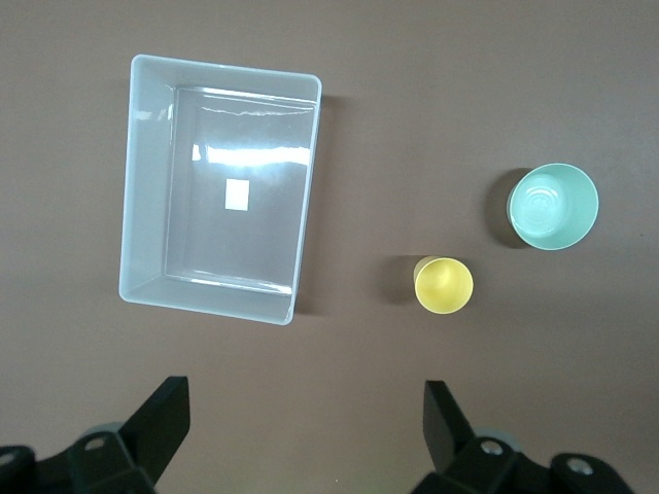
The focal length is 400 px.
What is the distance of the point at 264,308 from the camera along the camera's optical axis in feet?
1.858

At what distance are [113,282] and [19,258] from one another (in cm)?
16.0

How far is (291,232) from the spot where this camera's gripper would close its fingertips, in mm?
459

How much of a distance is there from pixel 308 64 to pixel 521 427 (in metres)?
0.651

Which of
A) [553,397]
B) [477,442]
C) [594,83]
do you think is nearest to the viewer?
[477,442]

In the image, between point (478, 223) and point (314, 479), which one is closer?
point (478, 223)

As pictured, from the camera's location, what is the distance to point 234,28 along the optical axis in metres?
0.575

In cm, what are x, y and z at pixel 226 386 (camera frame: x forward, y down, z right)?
(64.9, 22.1, -17.4)

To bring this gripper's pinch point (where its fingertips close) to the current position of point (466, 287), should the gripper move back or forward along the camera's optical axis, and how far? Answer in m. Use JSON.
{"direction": "forward", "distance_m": 0.386}

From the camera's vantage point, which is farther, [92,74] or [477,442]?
[92,74]

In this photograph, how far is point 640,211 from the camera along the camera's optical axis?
1.910ft

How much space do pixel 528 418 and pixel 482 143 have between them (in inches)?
17.20

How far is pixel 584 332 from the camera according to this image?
60.9 centimetres

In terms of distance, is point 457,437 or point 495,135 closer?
point 457,437

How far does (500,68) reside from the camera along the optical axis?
0.565m

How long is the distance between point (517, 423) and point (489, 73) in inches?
21.20

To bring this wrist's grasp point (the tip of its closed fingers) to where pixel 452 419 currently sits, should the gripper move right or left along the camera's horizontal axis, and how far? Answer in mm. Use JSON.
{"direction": "right", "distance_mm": 47}

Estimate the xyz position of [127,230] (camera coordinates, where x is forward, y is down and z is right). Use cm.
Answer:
(53.1, -2.9, -27.5)

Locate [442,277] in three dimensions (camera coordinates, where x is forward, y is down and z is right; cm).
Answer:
(60.5, 3.9, 16.6)

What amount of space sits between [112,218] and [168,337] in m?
0.207

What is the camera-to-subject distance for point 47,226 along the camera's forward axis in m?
0.628

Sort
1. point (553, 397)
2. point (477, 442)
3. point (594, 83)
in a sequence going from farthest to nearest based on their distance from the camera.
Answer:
point (553, 397) > point (594, 83) > point (477, 442)

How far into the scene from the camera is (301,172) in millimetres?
598

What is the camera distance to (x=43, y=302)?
645 millimetres

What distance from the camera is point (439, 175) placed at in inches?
23.19

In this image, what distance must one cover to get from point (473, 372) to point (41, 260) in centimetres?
71.1

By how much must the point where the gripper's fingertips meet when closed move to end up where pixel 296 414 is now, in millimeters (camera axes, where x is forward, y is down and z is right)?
(486, 204, -50)
